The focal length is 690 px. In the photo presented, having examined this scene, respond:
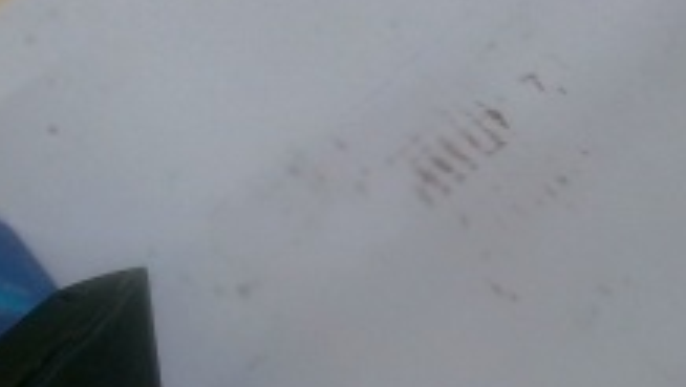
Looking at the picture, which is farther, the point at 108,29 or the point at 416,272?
the point at 108,29

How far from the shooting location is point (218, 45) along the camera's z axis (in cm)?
44.7

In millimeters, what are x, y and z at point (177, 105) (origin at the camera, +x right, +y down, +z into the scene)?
(-101, -53, 434)

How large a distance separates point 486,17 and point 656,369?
240mm

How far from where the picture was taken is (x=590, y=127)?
0.418 metres

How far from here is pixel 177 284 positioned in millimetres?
396

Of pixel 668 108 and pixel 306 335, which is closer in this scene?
pixel 306 335

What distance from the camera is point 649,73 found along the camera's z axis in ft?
1.405

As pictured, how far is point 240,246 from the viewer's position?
40.2 cm

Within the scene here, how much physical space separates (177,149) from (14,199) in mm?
101

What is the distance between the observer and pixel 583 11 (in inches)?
17.49

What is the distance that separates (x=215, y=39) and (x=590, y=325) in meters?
0.289

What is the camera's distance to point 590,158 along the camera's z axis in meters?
0.411

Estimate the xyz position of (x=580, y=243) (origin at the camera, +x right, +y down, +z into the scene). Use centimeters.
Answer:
(14.0, 3.0, 39.4)

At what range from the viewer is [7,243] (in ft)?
1.226

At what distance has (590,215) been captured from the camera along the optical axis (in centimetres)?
40.0

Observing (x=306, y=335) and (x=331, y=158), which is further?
(x=331, y=158)

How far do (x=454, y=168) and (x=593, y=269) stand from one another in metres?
0.101

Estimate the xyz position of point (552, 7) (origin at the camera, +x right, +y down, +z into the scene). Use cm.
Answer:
(13.6, -11.9, 44.6)

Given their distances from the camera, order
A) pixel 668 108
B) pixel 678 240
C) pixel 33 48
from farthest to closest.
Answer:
pixel 33 48
pixel 668 108
pixel 678 240

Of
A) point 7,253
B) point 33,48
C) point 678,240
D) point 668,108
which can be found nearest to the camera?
point 7,253

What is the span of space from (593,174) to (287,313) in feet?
0.656
